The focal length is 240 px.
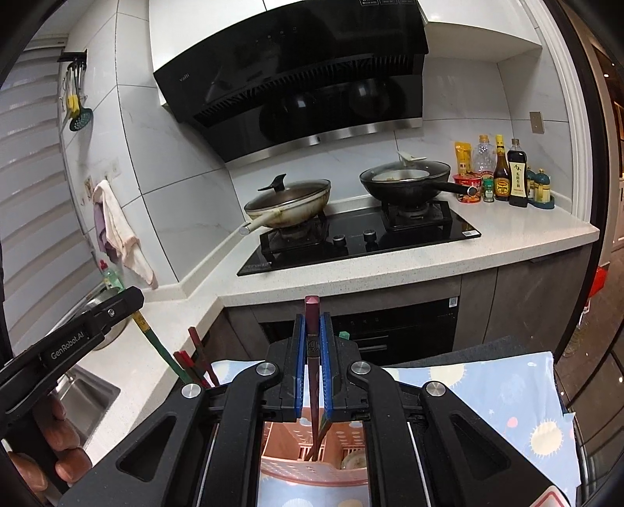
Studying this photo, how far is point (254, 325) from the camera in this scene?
717 millimetres

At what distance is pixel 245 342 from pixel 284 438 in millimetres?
557

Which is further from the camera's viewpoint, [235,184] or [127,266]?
[235,184]

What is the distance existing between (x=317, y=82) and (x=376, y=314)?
0.80 m

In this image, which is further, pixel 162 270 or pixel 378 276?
pixel 162 270

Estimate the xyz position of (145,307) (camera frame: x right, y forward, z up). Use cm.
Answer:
(-61.4, 71.7, -16.5)

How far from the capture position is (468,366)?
31.9 centimetres

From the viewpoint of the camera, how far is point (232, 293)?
2.166 feet

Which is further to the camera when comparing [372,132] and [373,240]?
[372,132]

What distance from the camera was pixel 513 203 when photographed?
27.54 inches

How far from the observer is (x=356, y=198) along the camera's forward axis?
1.06 metres

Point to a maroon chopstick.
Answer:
[312, 374]

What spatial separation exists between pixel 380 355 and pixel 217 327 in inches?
20.10

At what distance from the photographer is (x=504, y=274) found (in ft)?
1.70

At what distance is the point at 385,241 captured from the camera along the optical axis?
2.280 feet

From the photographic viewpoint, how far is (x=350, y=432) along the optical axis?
0.23m

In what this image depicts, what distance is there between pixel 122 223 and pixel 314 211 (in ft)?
2.10

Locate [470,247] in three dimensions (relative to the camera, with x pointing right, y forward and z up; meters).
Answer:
(0.417, 0.543, 0.038)
